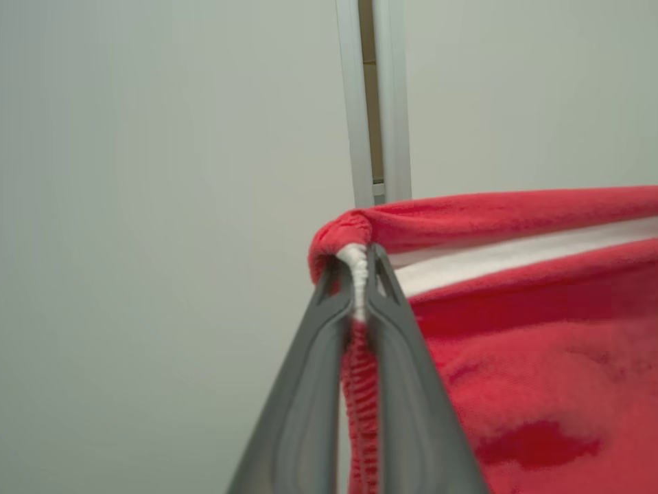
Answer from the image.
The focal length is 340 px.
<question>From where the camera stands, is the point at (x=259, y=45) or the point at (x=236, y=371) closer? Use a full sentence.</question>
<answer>Between the point at (x=259, y=45) and the point at (x=236, y=371), the one closer to the camera is the point at (x=259, y=45).</answer>
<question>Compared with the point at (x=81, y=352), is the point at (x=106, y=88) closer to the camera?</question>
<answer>yes</answer>
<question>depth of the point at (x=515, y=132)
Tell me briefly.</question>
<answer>The scene depth at the point at (x=515, y=132) is 49.1 cm.</answer>
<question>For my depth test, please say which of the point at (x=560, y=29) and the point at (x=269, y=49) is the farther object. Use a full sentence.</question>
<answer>From the camera's viewpoint, the farther of the point at (x=560, y=29) and the point at (x=269, y=49) is the point at (x=560, y=29).</answer>
